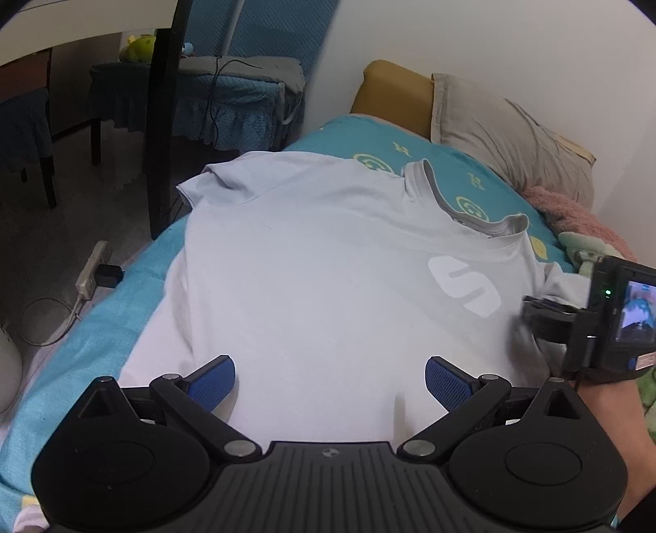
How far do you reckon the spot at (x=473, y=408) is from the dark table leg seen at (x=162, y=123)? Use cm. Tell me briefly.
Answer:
I'd say 72.6 cm.
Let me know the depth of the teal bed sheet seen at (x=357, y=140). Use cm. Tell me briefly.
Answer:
Approximately 57.1 cm.
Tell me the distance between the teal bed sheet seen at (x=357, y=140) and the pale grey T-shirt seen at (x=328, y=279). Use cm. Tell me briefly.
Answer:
About 43.6 cm, straight-line.
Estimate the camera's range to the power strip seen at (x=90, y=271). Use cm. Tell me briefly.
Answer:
Depth: 56.9 cm.
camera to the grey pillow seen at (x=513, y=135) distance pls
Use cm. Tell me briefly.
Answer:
Maybe 71.3 cm.
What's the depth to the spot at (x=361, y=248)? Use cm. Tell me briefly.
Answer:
The camera is 28.8 cm from the spot at (x=361, y=248).
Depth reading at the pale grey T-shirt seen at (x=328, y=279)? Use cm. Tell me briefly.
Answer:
The pale grey T-shirt seen at (x=328, y=279) sits about 24.7 cm away.
